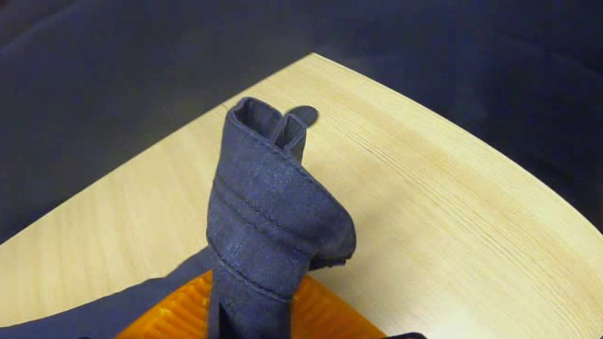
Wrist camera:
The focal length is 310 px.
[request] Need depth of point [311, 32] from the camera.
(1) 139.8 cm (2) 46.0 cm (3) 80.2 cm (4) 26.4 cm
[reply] 2
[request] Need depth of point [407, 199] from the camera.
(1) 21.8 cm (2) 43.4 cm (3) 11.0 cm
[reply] 1
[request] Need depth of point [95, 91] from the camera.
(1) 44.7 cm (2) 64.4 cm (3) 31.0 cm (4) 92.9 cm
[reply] 3
